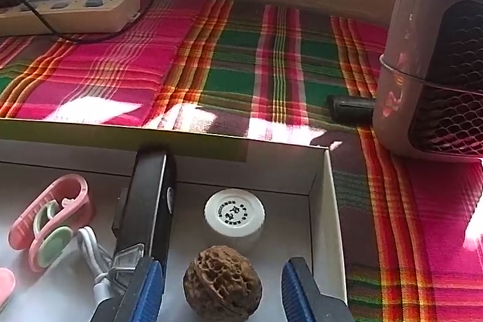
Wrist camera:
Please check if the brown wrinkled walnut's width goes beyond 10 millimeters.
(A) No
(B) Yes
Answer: B
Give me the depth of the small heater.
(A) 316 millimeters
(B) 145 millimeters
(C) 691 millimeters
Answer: B
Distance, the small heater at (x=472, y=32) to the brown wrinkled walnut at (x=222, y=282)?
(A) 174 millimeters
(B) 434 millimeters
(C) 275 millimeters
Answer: A
